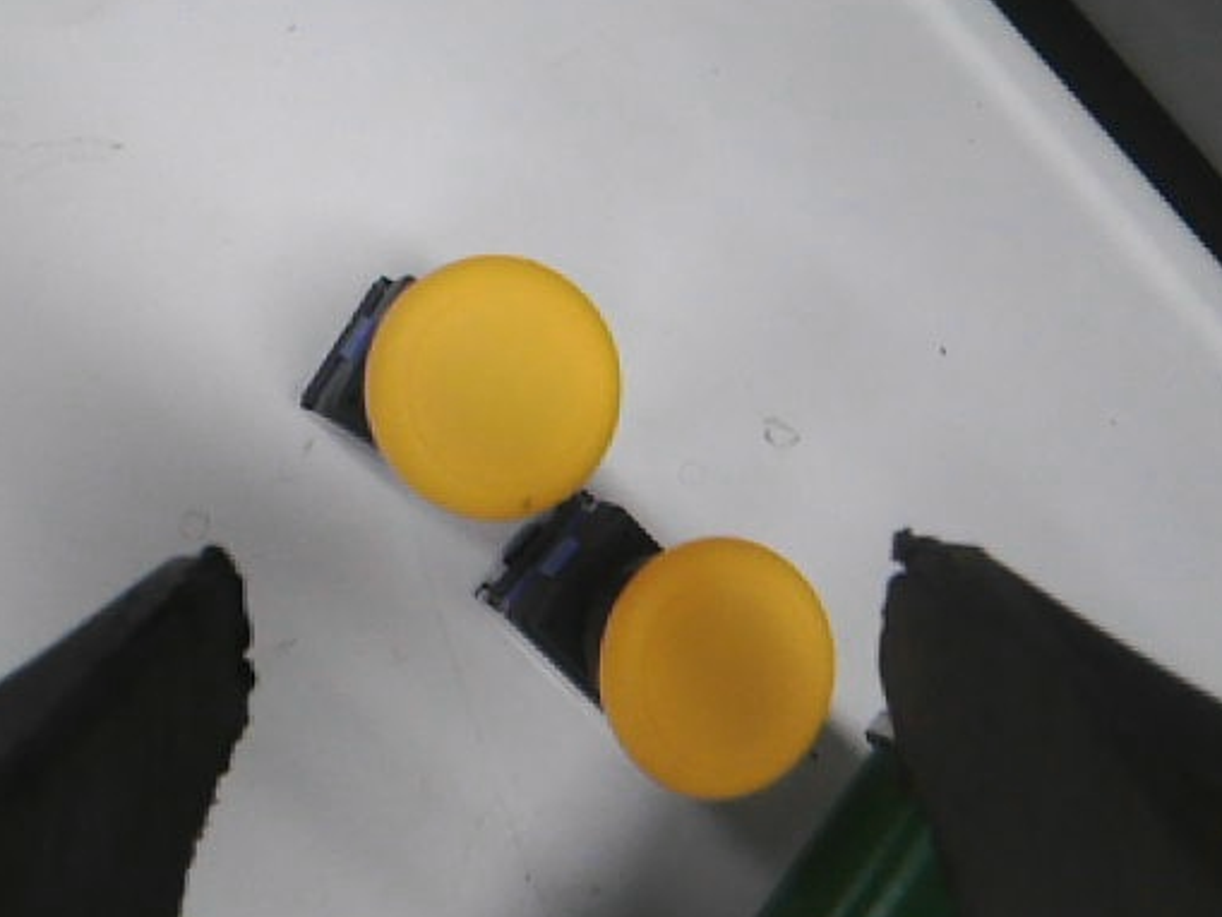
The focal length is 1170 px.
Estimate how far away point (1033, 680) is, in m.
0.093
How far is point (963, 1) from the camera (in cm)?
29.3
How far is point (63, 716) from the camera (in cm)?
8.6
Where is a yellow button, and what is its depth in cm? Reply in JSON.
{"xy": [495, 366], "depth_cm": 17.2}
